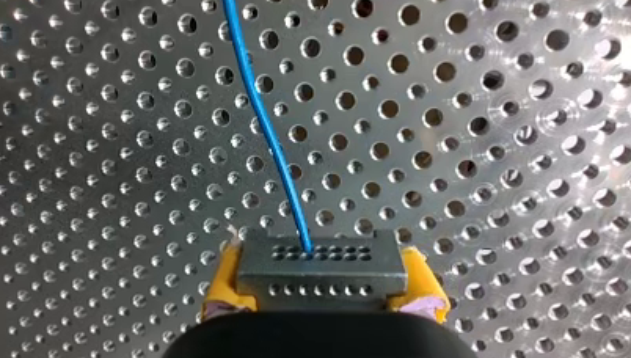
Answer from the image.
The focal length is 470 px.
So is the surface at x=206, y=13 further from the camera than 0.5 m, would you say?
nope
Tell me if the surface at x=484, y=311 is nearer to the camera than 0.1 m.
nope
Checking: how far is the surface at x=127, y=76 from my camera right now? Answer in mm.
roughly 233 mm
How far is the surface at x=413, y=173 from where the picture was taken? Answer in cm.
roughly 21.6 cm
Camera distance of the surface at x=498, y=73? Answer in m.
roughly 0.198 m
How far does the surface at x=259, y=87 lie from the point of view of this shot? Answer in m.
roughly 0.222 m
